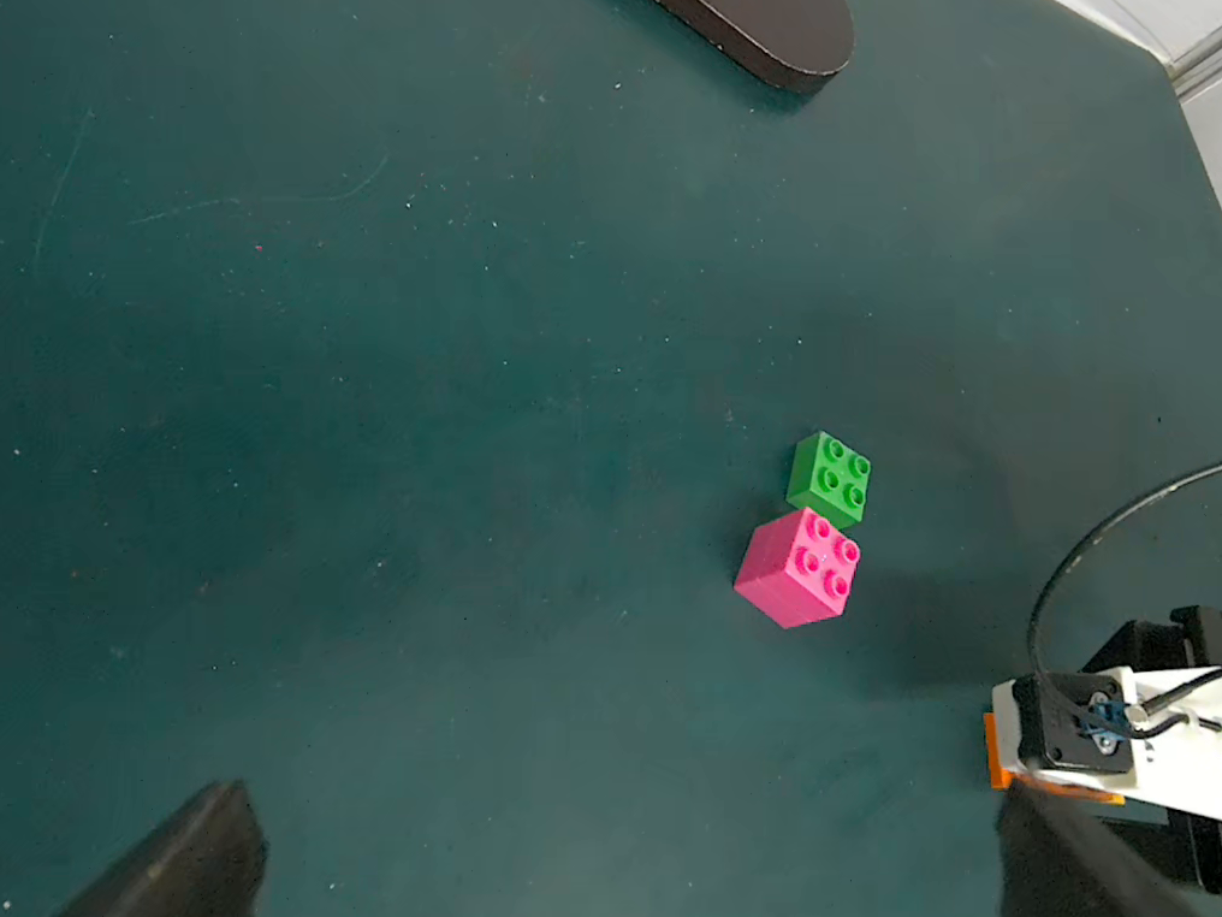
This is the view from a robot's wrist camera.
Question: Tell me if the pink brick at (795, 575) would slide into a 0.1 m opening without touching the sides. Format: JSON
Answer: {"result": true}

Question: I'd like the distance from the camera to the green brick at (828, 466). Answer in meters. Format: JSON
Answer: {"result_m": 0.380}

